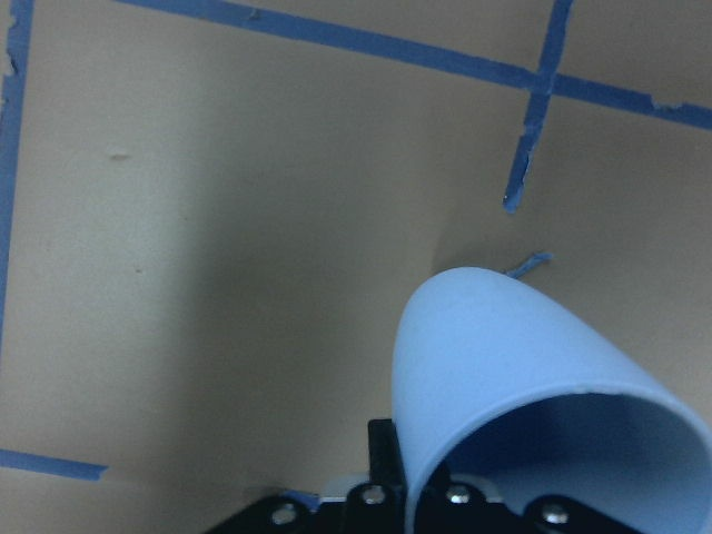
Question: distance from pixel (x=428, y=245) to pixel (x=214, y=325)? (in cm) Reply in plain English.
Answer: Close to 11.3 centimetres.

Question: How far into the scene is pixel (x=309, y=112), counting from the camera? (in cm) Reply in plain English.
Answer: Looks like 23.7 centimetres.

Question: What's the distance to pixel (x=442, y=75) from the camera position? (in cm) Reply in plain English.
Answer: Roughly 23.7 centimetres from the viewpoint.

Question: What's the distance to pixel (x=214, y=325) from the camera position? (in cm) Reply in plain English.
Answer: Depth: 25.5 centimetres.

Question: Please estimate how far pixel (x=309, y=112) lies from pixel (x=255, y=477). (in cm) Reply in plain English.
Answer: ~19.0 centimetres

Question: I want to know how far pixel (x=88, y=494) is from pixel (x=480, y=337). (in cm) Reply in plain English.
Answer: roughly 23.4 centimetres

